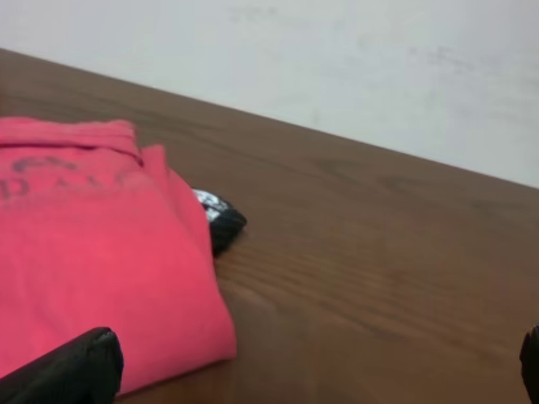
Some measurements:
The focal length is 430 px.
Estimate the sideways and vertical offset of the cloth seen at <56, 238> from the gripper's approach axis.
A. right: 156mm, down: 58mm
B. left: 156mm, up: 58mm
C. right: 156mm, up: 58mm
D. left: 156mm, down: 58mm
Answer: D
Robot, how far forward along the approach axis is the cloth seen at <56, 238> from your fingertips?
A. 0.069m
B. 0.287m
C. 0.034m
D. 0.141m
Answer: D
